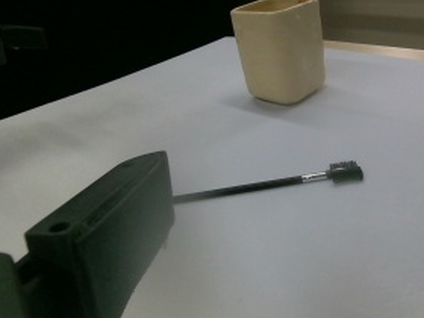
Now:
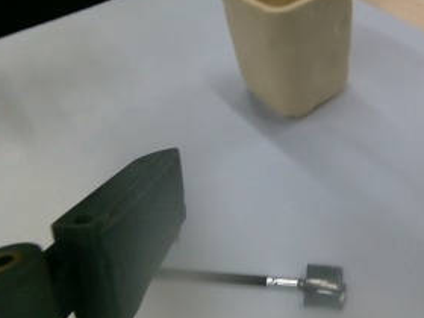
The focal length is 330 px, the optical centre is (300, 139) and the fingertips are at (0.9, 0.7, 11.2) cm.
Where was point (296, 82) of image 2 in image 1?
[291, 69]
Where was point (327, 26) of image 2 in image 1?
[308, 28]
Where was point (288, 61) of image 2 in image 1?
[285, 50]
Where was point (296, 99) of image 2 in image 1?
[291, 85]
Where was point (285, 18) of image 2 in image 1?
[281, 17]
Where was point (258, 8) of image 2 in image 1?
[261, 14]
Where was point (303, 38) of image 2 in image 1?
[293, 33]
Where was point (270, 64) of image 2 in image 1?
[272, 56]
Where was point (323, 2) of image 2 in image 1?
[303, 9]
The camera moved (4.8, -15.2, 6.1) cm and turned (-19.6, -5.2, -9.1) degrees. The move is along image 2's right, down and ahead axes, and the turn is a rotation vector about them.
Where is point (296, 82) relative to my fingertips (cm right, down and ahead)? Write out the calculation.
In image 1: (291, 69)
Lens distortion: small
Corrected for the turn = (291, 69) rotated by (19.6, 5.2, 9.1) degrees = (345, -62)
Shift in y = -62 − 82 = -144 px
Pixels from centre = -62 − 139 = -201 px
Depth = (focal length × move down − pixels from centre × move ahead) ÷ shift = (330 × (-15.2) − (-201) × 6.1) ÷ (-144) = (-5016 − (-1226.1)) ÷ (-144) = -3789.9 ÷ (-144) = 26.3 cm
Right of the camera = (x − centre x) × depth ÷ focal length = (296 − 300) × 26.3 ÷ 330 = -0.3 cm
Down from the camera = (y − centre y) × depth ÷ focal length = (82 − 139) × 26.3 ÷ 330 = -4.5 cm
Offset = (right, down, depth) − fingertips = (-0.3, -4.5, 26.3) − (0.9, 0.7, 11.2) = (-1.2, -5.2, 15.1) cm
Between the fingers? no
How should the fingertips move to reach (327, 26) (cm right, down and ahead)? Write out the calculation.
In image 1: (308, 28)
Lens distortion: small
Corrected for the turn = (308, 28) rotated by (19.6, 5.2, 9.1) degrees = (375, -116)
Shift in y = -116 − 26 = -142 px
Pixels from centre = -116 − 139 = -255 px
Depth = (focal length × move down − pixels from centre × move ahead) ÷ shift = (330 × (-15.2) − (-255) × 6.1) ÷ (-142) = (-5016 − (-1555.5)) ÷ (-142) = -3460.5 ÷ (-142) = 24.4 cm
Right of the camera = (x − centre x) × depth ÷ focal length = (327 − 300) × 24.4 ÷ 330 = 2.0 cm
Down from the camera = (y − centre y) × depth ÷ focal length = (26 − 139) × 24.4 ÷ 330 = -8.4 cm
Offset = (right, down, depth) − fingertips = (2.0, -8.4, 24.4) − (0.9, 0.7, 11.2) = (1.1, -9.1, 13.2) cm
Between the fingers? no
